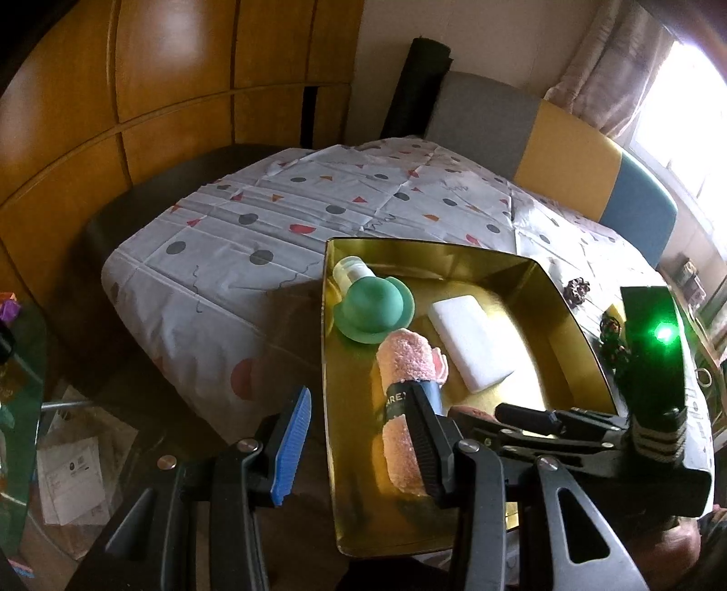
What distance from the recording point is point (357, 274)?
0.851 ft

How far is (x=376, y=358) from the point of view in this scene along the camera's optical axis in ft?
0.761

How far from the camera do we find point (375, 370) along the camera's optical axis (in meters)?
0.242

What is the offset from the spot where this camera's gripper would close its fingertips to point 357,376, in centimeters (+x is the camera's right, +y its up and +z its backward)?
(0.0, -1.6, -10.7)

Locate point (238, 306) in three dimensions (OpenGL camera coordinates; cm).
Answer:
(-12.2, 1.2, -27.0)

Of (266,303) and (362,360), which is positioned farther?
(266,303)

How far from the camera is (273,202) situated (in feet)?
1.350

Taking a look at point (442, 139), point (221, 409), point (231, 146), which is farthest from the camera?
point (442, 139)

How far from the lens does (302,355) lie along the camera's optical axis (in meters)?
0.243

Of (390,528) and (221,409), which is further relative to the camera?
(221,409)

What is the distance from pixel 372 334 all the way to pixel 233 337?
13.0 cm

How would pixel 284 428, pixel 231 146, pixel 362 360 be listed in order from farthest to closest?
pixel 231 146 > pixel 362 360 > pixel 284 428

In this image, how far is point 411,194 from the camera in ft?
1.589

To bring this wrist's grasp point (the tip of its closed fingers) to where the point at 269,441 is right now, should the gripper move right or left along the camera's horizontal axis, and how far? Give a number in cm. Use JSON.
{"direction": "left", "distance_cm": 2.7}

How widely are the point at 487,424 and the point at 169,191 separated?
0.642 meters

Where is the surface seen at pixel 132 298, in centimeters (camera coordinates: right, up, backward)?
(-27.7, 2.4, -26.3)

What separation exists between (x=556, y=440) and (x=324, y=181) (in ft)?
1.705

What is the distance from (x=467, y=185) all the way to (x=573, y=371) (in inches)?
18.79

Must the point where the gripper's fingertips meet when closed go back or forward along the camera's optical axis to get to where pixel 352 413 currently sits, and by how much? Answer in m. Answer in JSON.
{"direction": "forward", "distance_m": 0.084}

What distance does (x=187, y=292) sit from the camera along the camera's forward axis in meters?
0.272

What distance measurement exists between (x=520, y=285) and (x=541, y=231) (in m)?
0.309

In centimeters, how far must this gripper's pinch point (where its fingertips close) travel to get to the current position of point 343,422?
9.2

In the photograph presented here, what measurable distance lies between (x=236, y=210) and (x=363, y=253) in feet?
0.781

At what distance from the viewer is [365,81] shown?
1.027 m

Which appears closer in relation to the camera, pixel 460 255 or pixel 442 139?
pixel 460 255

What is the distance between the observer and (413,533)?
155 mm

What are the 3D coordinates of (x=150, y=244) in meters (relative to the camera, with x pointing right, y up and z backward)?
(-0.307, 0.109, -0.321)
